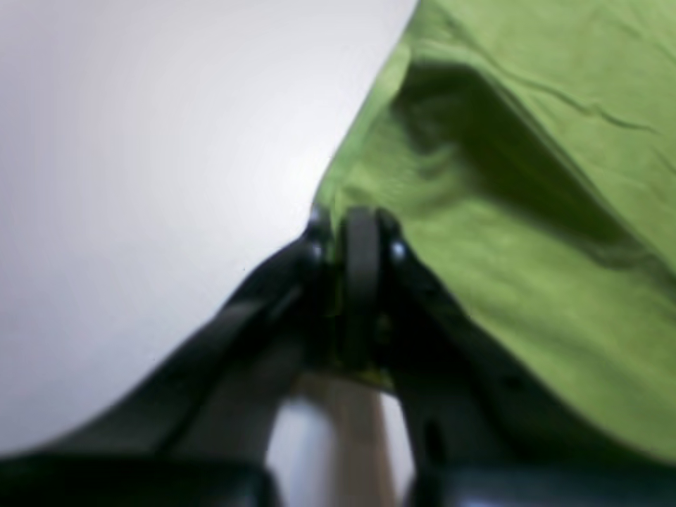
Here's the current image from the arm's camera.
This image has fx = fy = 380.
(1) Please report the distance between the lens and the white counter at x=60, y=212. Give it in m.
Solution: Roughly 0.119 m.
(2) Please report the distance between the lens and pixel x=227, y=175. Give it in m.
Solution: Roughly 0.130 m.
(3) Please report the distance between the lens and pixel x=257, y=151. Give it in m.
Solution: Roughly 0.135 m.
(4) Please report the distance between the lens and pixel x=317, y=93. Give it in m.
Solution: Roughly 0.145 m.
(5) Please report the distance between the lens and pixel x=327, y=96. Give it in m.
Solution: Roughly 0.145 m.
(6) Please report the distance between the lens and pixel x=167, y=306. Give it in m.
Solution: Roughly 0.116 m.
